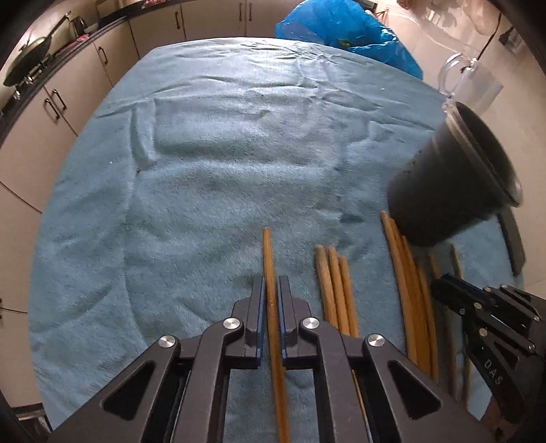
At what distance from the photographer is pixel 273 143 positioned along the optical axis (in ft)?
0.557

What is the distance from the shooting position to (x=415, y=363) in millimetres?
107

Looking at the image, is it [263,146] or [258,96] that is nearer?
[263,146]

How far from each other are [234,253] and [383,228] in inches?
4.56

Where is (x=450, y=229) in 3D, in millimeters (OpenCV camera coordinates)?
(131, 1, 112)

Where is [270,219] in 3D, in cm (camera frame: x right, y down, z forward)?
(-0.1, -0.6, 14.5)

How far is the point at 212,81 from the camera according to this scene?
0.202m

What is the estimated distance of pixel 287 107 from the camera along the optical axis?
0.623 feet

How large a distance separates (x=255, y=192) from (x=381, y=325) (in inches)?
5.31

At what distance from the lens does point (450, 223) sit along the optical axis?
107 mm

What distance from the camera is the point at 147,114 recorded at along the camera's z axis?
17.6 cm

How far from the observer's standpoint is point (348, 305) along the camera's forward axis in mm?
126

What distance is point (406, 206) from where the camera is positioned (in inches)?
5.41

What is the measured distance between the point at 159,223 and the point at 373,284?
0.527ft

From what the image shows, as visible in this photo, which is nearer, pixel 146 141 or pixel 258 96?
pixel 146 141

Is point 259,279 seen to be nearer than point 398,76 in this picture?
Yes

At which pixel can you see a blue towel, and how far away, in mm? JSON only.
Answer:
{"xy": [204, 153], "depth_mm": 161}

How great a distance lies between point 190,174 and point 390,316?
18.8cm
